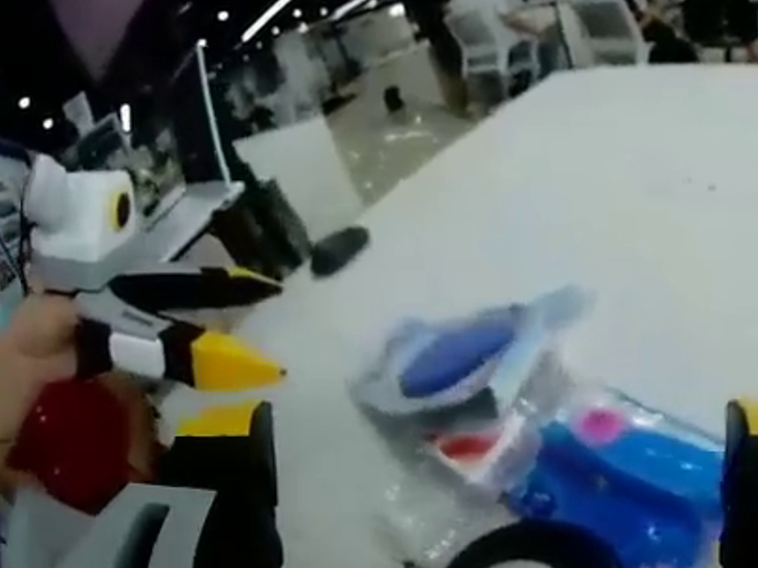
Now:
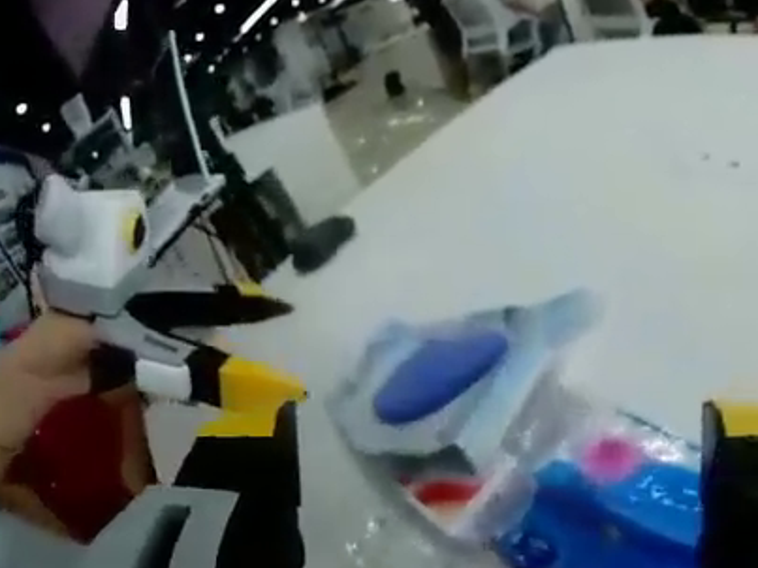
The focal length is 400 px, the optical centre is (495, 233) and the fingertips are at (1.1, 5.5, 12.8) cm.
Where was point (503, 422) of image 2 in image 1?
[510, 395]
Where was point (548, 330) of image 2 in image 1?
[545, 320]
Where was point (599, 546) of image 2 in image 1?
[590, 495]
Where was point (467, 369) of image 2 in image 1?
[478, 353]
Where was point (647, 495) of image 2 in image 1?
[629, 448]
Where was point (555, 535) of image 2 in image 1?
[555, 488]
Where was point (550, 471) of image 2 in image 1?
[549, 432]
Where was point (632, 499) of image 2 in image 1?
[616, 452]
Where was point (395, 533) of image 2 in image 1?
[415, 492]
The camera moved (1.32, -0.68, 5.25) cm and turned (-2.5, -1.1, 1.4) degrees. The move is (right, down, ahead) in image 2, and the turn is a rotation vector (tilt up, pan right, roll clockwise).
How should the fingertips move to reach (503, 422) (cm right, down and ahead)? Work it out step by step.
In image 1: (510, 395)
Lens distortion: too large to triangulate
Depth by eye ≈ 13.2 cm
Right of the camera ≈ 0.3 cm
Down from the camera ≈ 6.8 cm
Offset = (right, down, depth) - fingertips = (0.3, 6.8, 13.2) - (1.1, 5.5, 12.8) = (-0.8, 1.3, 0.4) cm
Is that point where the fingertips would close? maybe
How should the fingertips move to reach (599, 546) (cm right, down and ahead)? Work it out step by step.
In image 1: (590, 495)
Lens distortion: too large to triangulate
Depth by eye ≈ 14.1 cm
Right of the camera ≈ 4.9 cm
Down from the camera ≈ 14.8 cm
Offset = (right, down, depth) - fingertips = (4.9, 14.8, 14.1) - (1.1, 5.5, 12.8) = (3.8, 9.3, 1.3) cm
Is that point where the fingertips would close? no
